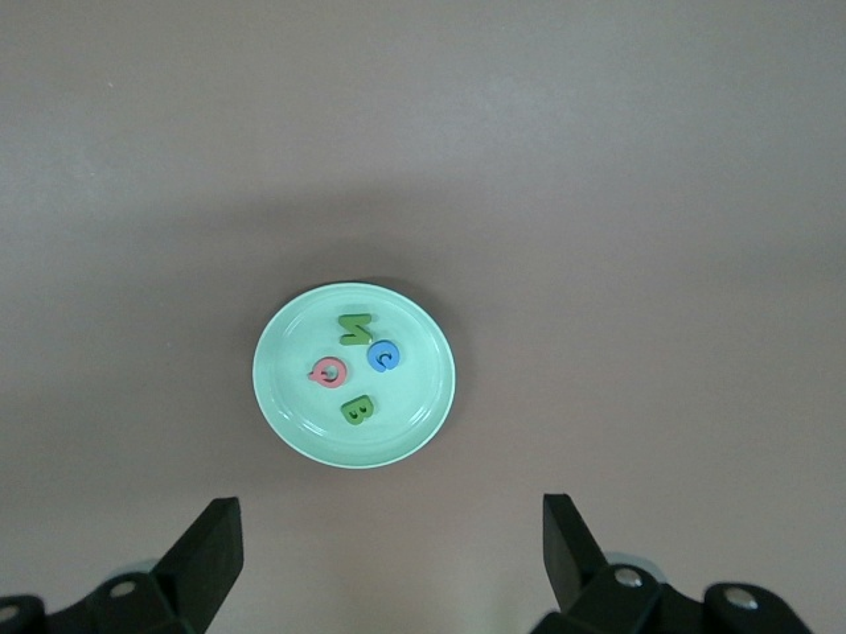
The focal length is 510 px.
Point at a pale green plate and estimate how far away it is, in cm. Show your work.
Position in the image: (410, 395)
Opposite edges: (285, 306), (423, 444)
Apparent span = √((423 - 285)² + (444 - 306)²) = 195 px
Real span ≈ 19.7 cm
Depth = focal length · real span / apparent span = 510 · 19.7 / 195 = 51.5 cm
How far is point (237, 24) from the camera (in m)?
0.432
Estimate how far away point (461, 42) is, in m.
0.437
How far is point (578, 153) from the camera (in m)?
0.465
